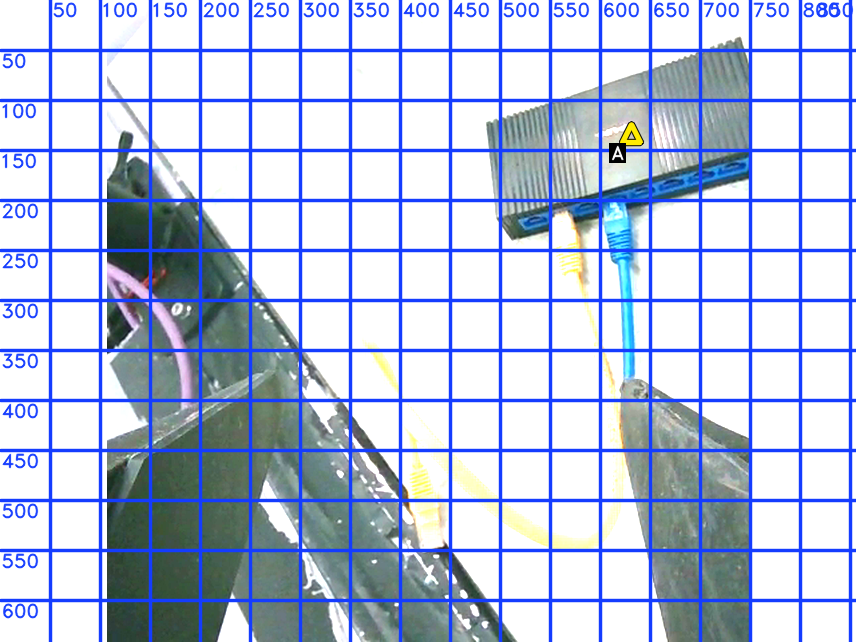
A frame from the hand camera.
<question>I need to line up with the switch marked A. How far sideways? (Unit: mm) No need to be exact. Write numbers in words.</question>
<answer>right by eighty-nine millimetres</answer>
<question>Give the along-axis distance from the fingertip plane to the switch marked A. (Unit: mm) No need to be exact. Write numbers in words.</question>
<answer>one hundred eighty-three millimetres</answer>
